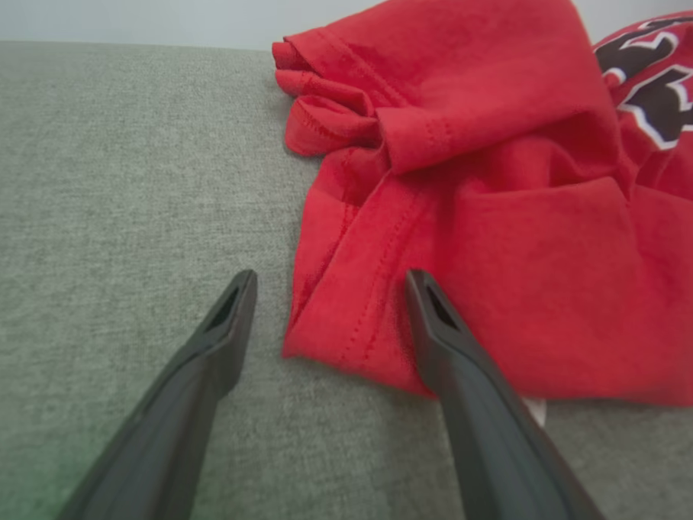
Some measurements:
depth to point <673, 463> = 0.098 metres
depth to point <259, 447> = 0.079 metres
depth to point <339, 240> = 0.115 metres
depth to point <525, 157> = 0.113 metres
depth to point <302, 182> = 0.141 metres
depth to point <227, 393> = 0.081 metres
